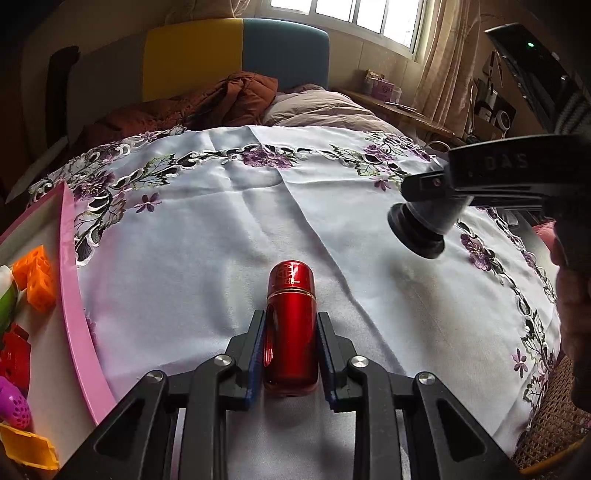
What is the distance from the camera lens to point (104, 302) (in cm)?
11.1

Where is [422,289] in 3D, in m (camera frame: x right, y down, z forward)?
(0.105, 0.025, 0.158)

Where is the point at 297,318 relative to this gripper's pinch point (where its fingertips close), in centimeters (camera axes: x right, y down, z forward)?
(0.3, -0.7, -2.6)

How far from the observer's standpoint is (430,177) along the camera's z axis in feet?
0.39

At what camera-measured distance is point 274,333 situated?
0.332ft

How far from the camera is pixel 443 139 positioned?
92.2 centimetres

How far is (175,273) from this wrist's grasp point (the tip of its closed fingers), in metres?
0.08

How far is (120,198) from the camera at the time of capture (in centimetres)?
18.5

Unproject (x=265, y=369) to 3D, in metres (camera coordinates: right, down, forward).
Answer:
(-0.011, 0.049, 0.092)

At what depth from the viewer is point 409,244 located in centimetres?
15.5

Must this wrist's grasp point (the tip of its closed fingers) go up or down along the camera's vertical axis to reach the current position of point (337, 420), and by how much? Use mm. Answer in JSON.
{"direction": "down", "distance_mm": 46}

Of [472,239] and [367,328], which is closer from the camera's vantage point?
[367,328]

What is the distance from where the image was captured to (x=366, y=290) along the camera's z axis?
0.15 m

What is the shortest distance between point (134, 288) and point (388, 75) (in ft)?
5.47

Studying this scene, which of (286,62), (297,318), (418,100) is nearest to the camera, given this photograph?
(297,318)

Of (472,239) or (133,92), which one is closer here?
(472,239)

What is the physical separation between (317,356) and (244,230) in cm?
11.0

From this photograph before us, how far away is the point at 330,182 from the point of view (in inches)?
9.56

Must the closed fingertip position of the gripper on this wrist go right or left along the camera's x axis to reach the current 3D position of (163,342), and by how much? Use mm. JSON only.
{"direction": "left", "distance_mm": 69}

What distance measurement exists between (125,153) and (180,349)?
325mm

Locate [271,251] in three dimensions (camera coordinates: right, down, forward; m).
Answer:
(-0.013, -0.005, 0.161)

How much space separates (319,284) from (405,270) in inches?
3.13

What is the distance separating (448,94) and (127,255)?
180.8cm

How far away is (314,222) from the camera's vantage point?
0.19 m

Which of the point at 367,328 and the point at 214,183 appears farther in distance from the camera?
the point at 214,183

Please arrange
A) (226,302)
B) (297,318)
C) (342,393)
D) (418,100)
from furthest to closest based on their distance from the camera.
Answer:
1. (418,100)
2. (226,302)
3. (297,318)
4. (342,393)

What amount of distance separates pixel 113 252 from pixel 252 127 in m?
0.30
